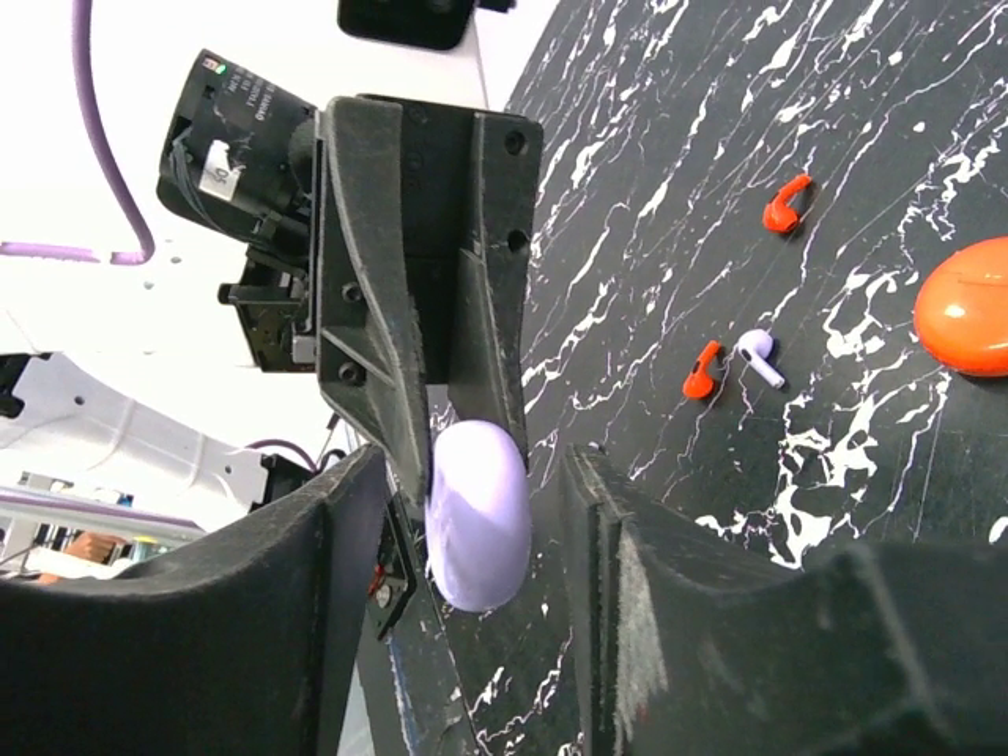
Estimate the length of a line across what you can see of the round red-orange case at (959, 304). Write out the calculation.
Physical size ≈ 4.5 cm
Opposite edges: (959, 251), (959, 372)
Apparent size = 372 - 251 = 121 px
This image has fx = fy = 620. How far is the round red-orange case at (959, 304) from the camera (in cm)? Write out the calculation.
Depth = focal length * physical size / apparent size = 620 * 4.5 / 121 = 23.1 cm
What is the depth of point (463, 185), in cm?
21.0
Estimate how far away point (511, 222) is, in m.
0.202
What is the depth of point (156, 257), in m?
0.319
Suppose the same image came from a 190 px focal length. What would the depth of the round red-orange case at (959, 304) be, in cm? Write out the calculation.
Depth = focal length * physical size / apparent size = 190 * 4.5 / 121 = 7.1 cm
